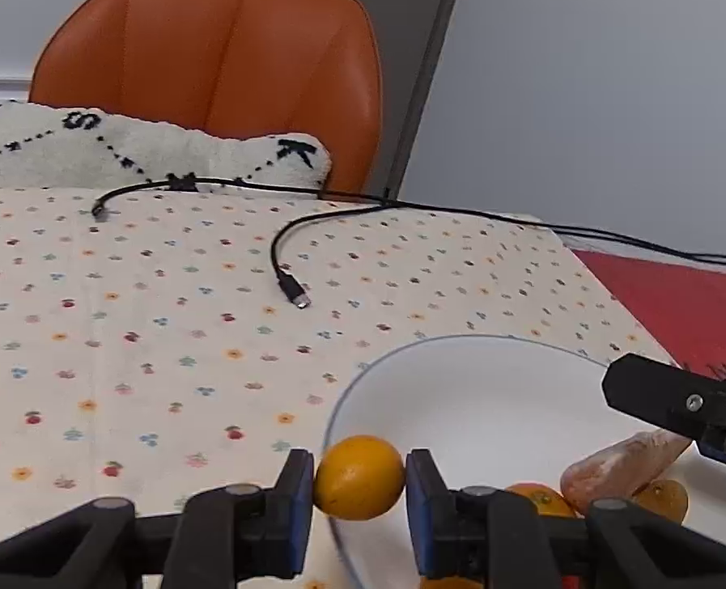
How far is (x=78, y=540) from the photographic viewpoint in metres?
0.084

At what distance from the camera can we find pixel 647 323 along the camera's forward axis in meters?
0.452

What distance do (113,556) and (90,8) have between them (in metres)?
0.813

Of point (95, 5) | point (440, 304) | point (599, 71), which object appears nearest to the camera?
point (440, 304)

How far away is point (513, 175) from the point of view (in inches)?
53.64

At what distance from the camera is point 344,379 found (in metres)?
0.297

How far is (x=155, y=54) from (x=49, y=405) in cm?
64.3

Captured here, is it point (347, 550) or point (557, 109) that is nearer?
point (347, 550)

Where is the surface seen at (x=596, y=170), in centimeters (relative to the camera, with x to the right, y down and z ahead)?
(46.1, -25.0, 111.9)

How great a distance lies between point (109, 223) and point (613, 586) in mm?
375

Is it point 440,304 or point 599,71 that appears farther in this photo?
point 599,71

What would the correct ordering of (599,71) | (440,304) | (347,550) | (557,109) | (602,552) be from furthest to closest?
(557,109)
(599,71)
(440,304)
(347,550)
(602,552)

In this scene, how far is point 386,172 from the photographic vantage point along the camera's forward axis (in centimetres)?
185.5

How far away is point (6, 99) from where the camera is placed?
128.3 centimetres

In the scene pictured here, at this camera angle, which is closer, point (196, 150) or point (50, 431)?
point (50, 431)

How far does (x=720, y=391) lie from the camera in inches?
5.23

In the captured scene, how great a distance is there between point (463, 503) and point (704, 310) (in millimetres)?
517

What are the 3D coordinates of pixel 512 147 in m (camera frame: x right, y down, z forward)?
(0.352, -0.348, 1.367)

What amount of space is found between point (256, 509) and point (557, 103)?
50.57 inches

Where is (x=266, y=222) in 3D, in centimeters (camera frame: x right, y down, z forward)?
(-6.9, -5.2, 42.9)

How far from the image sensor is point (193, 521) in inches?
3.50

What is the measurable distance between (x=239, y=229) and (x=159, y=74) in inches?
18.24

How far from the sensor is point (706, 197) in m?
0.877
